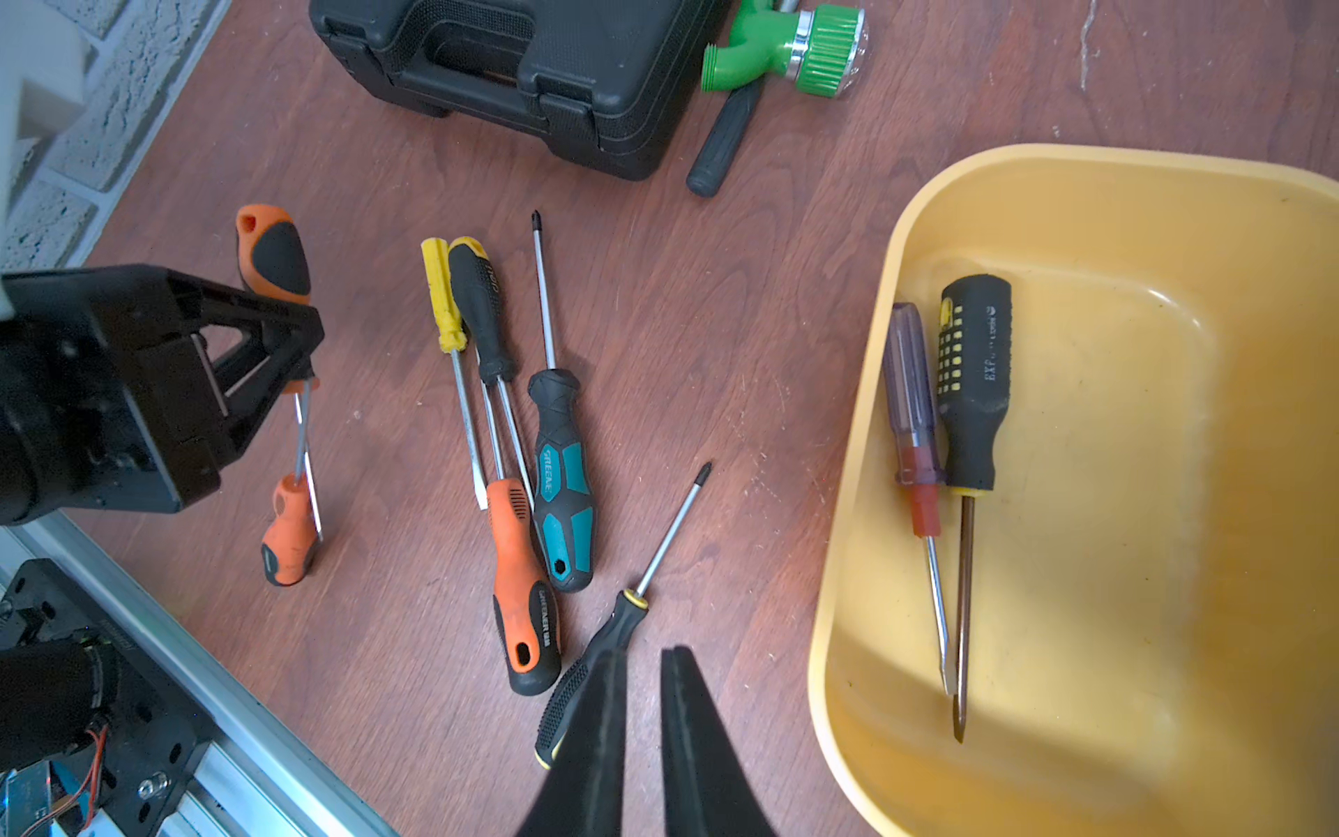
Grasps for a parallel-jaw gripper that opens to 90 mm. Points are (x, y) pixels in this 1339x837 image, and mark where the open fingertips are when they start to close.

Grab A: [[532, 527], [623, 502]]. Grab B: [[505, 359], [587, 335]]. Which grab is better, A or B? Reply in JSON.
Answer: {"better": "A", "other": "misses"}

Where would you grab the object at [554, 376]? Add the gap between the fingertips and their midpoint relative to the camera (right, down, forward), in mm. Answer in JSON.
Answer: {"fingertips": [[528, 488], [613, 468]], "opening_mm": 50, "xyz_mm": [-43, 34, 258]}

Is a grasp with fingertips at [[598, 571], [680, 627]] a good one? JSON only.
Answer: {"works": false, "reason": "blocked"}

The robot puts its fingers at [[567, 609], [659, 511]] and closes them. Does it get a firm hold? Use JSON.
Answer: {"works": false, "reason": "misses"}

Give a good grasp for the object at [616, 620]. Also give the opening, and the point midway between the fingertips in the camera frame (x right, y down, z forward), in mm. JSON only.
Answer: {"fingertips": [[603, 656], [697, 554]], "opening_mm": 69, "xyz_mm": [1, 93, 242]}

